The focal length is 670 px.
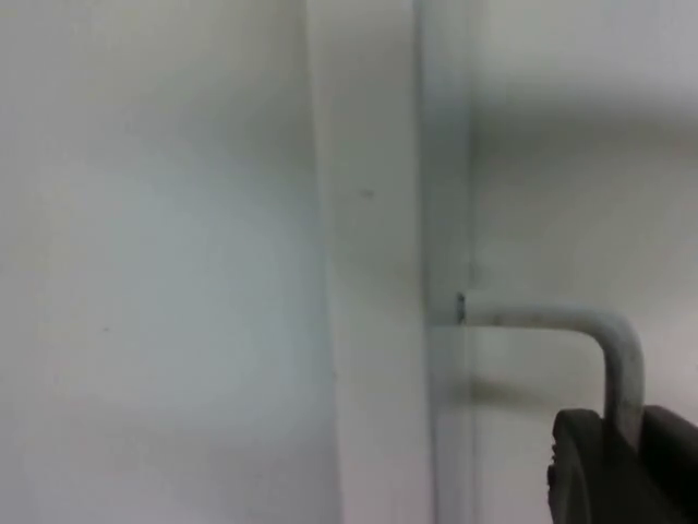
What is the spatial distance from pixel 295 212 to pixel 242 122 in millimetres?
24

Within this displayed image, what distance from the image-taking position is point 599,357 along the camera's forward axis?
5.84 inches

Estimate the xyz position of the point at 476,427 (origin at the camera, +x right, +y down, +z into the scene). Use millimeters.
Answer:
(29, 37, 160)

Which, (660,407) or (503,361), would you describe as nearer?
(660,407)

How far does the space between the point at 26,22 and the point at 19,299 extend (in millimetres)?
73

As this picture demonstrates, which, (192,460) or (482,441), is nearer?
(482,441)

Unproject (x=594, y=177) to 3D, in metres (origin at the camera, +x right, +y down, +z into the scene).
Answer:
(0.048, -0.019, 0.135)

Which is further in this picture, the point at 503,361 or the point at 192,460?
the point at 192,460

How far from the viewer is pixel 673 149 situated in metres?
0.129

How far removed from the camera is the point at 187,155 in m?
0.162

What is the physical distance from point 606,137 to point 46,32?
13.5 centimetres

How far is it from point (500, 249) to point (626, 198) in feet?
0.088

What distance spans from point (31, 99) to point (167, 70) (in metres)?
0.042

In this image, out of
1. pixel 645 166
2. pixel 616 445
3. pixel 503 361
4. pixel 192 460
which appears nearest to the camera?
pixel 616 445

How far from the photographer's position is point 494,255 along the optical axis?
0.476ft

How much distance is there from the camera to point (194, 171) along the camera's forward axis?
0.162 m

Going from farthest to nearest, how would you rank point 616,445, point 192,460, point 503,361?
point 192,460
point 503,361
point 616,445

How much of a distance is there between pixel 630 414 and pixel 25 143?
0.157m

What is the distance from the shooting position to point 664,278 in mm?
135

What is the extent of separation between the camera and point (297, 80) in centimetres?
14.8

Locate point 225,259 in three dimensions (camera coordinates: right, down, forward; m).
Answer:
(-0.032, -0.004, 0.165)

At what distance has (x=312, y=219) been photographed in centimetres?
15.5

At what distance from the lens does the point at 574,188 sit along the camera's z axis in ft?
0.448
